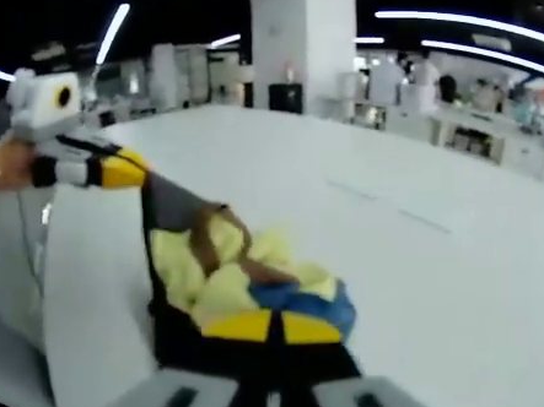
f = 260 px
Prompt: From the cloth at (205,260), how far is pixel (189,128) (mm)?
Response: About 1085 mm, straight-line.

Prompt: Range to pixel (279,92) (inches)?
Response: Pixel (279,92) sits about 106.7 in away.

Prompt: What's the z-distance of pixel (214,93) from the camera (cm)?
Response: Maybe 601.6 cm.

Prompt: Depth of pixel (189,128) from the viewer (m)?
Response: Its depth is about 1.136 m.

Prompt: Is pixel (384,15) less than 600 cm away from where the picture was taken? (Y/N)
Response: Y.

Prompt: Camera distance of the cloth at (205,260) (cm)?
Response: It's about 18.5 cm away.

